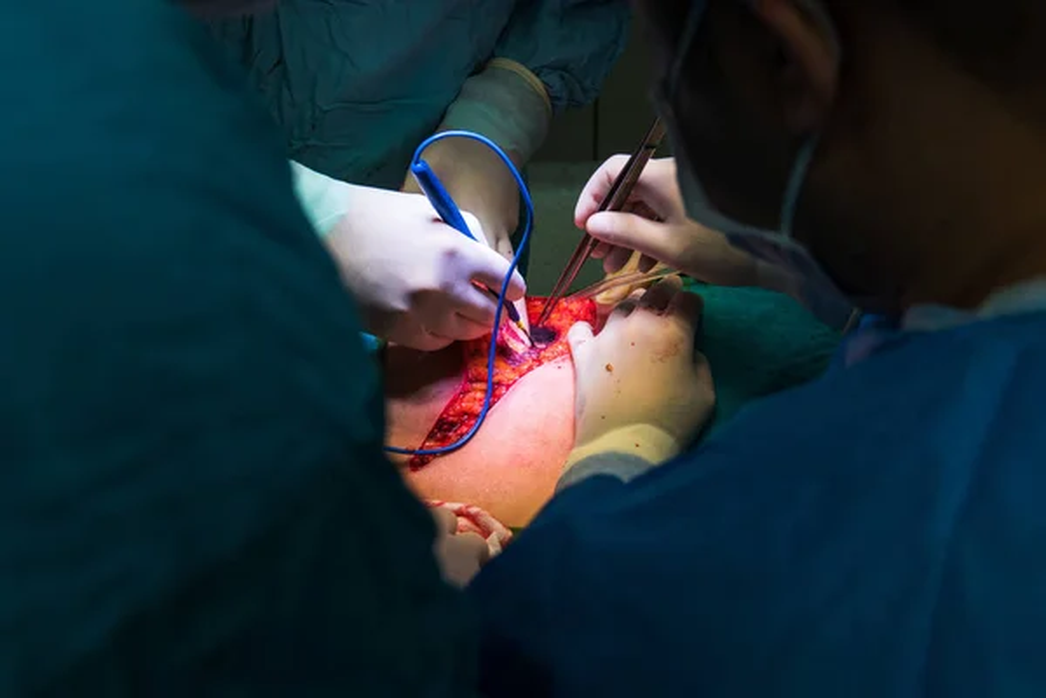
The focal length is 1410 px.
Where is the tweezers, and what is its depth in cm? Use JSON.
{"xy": [607, 205], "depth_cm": 101.0}
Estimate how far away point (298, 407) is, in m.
0.521
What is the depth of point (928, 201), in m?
0.665
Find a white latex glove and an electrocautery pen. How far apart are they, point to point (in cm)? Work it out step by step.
White latex glove: at (663, 231), depth ≈ 97.5 cm
Electrocautery pen: at (455, 222), depth ≈ 100.0 cm
Offset in the image plane ≈ 14.5 cm
Depth offset = 100.0 - 97.5 = 2.5 cm
Straight-line distance = sqrt(offset in the image plane^2 + depth offset^2) = sqrt(14.5^2 + 2.5^2) = 14.7 cm
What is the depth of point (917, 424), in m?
0.619
